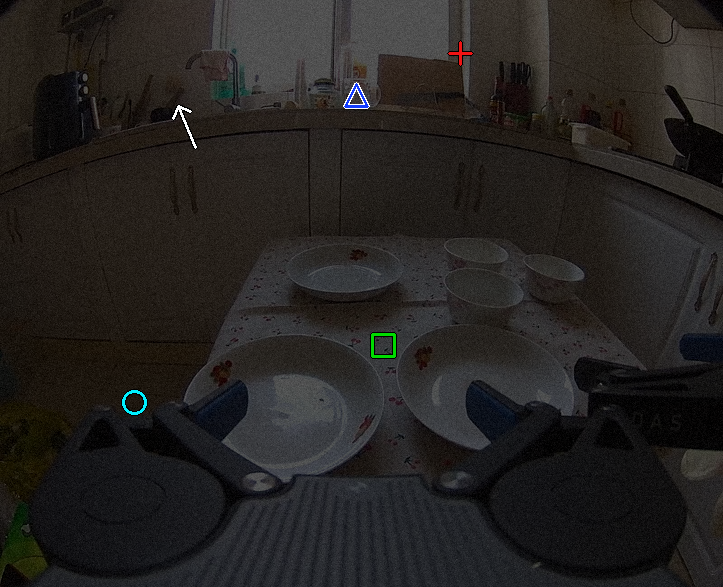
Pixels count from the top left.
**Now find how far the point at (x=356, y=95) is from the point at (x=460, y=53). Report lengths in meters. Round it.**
0.82 m.

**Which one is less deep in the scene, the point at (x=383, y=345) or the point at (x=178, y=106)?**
The point at (x=383, y=345).

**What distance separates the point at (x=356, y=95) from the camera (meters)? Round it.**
0.81 m.

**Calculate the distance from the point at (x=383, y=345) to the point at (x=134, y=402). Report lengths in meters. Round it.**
1.03 m.

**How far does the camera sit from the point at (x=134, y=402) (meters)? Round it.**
0.96 m.

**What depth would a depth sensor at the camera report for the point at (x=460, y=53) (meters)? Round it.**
1.18 m.

